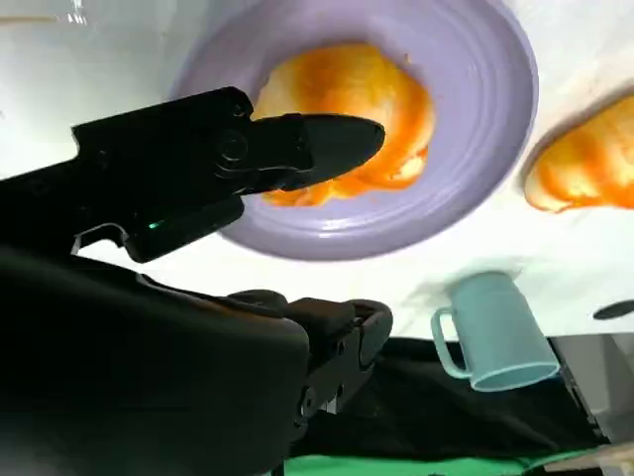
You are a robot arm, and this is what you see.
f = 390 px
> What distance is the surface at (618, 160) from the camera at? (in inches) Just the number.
8.7
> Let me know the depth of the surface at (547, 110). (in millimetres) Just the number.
230
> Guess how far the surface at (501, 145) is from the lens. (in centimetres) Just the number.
22.5
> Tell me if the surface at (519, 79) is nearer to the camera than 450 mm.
Yep.
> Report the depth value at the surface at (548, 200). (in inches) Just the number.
10.3
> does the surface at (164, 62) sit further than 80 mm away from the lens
Yep.
